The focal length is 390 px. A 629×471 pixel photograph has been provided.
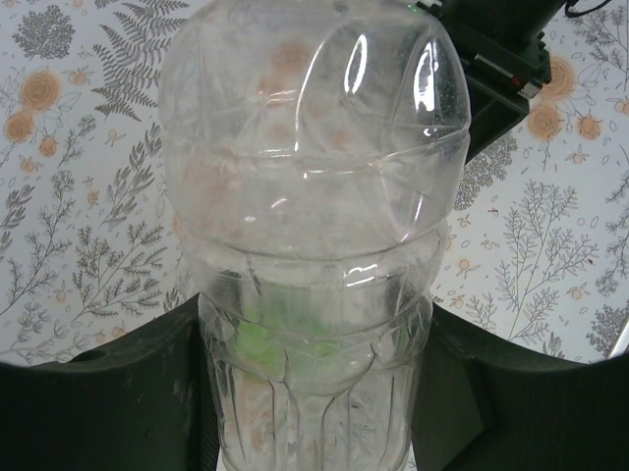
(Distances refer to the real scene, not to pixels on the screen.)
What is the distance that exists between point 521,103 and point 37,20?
1.492ft

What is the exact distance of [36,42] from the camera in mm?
383

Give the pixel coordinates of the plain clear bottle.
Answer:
[314,196]

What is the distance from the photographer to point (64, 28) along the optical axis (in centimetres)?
38.2

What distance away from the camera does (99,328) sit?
13.87 inches

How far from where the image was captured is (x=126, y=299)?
0.353 m

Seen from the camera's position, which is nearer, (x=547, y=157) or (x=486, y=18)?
(x=486, y=18)

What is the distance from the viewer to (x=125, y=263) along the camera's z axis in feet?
1.168

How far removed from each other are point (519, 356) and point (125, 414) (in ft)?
0.232

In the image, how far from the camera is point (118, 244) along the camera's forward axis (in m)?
0.358

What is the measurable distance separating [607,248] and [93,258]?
459mm

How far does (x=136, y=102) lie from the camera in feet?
1.212

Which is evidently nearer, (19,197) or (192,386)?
(192,386)

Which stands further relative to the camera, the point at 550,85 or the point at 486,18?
the point at 550,85

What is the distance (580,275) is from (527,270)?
0.044 m

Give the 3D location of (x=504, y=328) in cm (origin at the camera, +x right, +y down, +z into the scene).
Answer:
(16.6, 7.9, 32.7)

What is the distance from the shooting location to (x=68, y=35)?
0.381 metres

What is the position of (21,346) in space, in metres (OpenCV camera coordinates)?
(-0.271, 0.104, 0.356)
